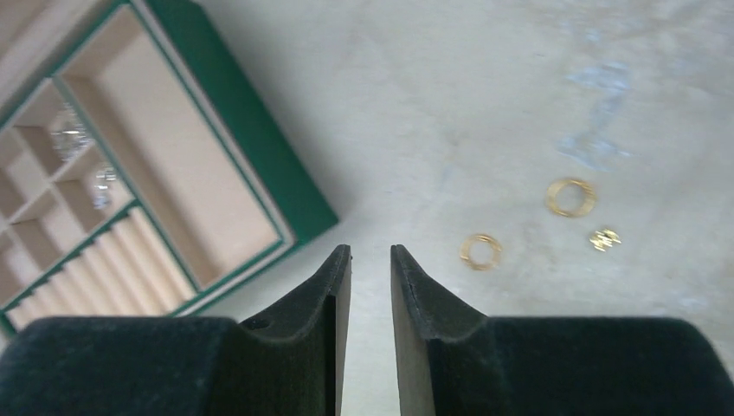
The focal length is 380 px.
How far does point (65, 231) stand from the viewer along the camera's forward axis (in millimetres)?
247

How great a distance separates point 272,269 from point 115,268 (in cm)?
9.5

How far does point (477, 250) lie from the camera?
23.5cm

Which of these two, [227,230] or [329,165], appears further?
[329,165]

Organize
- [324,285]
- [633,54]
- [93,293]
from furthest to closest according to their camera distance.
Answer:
[93,293] → [633,54] → [324,285]

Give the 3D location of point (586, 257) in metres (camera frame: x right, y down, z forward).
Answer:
(0.126, 0.026, 0.222)

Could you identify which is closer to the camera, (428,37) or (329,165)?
(428,37)

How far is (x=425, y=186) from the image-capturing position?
235 mm

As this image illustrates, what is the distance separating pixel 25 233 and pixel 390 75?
258 mm

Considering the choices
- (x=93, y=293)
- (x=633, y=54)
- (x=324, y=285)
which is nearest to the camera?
(x=324, y=285)

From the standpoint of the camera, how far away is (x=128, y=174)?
21.3 centimetres

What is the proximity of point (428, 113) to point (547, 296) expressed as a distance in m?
0.134

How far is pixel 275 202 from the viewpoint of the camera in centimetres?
19.2

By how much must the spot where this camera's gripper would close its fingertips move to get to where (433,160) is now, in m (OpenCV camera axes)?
(0.038, -0.048, 0.082)

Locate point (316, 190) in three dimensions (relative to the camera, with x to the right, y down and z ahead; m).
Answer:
(-0.038, -0.016, 0.245)

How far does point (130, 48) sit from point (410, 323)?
0.760 ft

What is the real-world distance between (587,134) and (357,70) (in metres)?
0.140

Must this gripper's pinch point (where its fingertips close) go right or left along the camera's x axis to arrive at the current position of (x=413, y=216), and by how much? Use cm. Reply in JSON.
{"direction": "right", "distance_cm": 2.7}

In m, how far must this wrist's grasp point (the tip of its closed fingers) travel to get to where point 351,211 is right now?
0.100

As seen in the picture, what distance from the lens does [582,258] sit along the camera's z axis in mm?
222

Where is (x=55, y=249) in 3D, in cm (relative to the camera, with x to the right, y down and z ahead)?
(-21.5, 2.4, 25.1)

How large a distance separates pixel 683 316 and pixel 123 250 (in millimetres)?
332

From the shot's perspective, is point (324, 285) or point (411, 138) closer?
point (324, 285)

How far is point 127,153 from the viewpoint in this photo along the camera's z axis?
0.719ft

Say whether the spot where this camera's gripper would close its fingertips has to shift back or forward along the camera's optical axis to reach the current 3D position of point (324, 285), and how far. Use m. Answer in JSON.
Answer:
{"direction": "back", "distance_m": 0.049}

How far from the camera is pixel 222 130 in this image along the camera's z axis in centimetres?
19.0

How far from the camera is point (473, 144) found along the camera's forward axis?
8.85 inches
